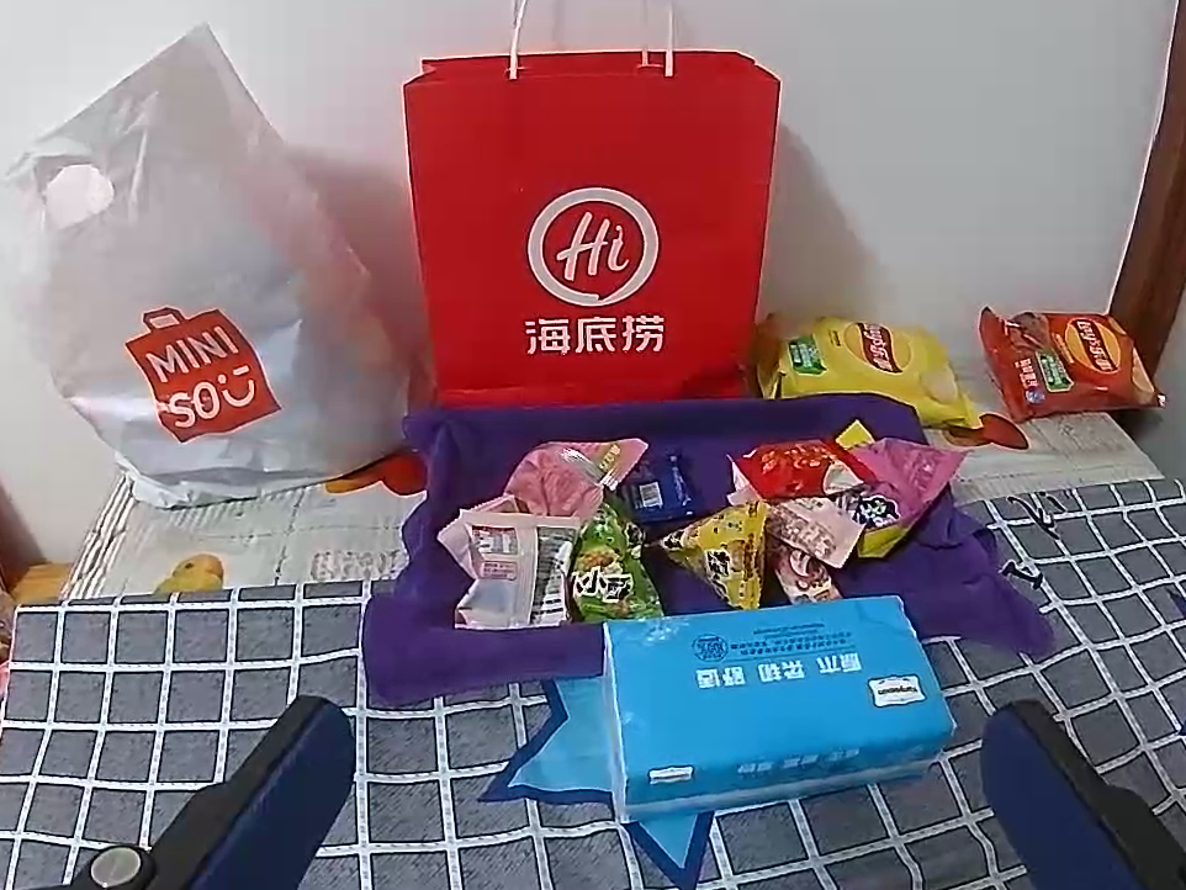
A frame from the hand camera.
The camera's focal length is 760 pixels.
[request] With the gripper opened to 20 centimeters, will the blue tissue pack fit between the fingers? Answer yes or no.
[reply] Yes.
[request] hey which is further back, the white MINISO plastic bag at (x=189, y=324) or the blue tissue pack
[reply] The white MINISO plastic bag.
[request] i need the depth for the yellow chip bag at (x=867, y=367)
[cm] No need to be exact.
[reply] Approx. 60 centimeters.
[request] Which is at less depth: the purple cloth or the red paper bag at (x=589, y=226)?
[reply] The purple cloth.
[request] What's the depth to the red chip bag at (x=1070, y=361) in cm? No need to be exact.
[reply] Approx. 65 centimeters.
